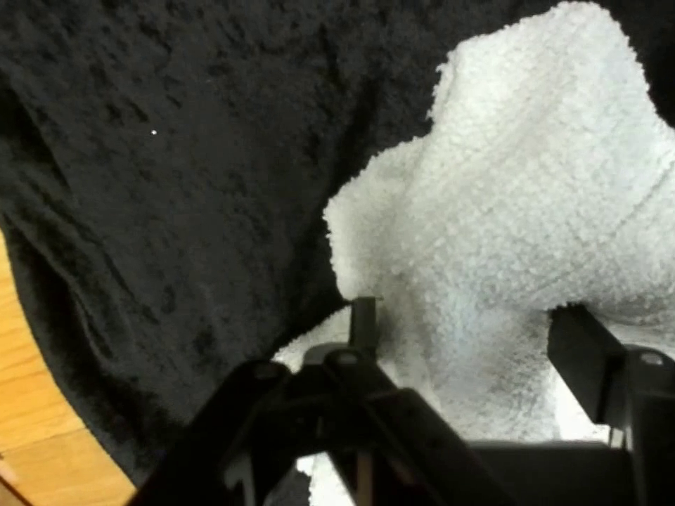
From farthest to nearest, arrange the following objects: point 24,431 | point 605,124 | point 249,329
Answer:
1. point 24,431
2. point 249,329
3. point 605,124

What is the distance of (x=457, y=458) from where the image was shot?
8.1 cm

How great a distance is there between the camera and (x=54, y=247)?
195 millimetres

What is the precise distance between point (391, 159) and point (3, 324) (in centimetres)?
17.3

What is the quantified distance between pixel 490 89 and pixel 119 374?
0.182 m

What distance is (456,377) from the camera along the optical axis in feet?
0.471

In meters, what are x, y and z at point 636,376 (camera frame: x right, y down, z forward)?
(0.066, 0.027, 0.110)

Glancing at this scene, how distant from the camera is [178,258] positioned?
0.198 meters

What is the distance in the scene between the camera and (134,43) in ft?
0.547

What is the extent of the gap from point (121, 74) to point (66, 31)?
0.063 feet

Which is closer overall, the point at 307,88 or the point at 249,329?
the point at 307,88

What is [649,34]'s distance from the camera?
14.8 cm

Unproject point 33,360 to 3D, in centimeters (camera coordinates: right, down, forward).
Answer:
(-12.9, 4.6, 22.8)

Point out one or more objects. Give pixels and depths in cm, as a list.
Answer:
- white towel (538, 197): 12.7 cm

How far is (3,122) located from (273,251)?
0.097m

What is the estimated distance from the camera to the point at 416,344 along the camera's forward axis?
144mm

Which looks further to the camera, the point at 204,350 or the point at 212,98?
the point at 204,350

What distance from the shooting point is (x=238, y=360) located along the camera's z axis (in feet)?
0.708
